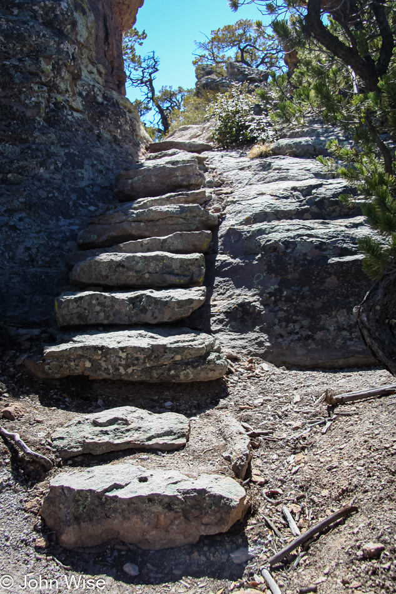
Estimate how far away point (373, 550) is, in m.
2.193
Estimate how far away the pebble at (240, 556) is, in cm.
253.9
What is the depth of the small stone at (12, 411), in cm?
369.5
